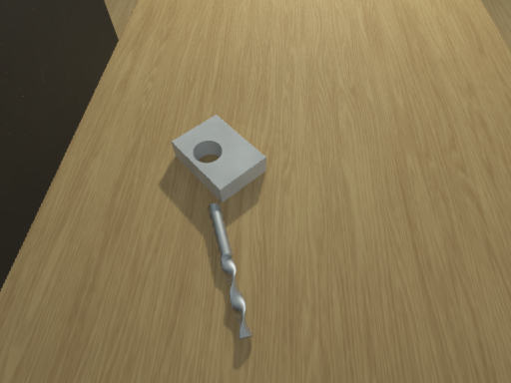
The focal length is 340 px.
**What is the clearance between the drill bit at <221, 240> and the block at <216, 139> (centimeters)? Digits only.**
0.7

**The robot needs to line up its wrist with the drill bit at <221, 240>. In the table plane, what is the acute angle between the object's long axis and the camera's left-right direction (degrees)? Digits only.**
74

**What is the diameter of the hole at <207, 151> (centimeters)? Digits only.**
2.9

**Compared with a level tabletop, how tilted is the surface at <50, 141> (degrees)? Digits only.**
90

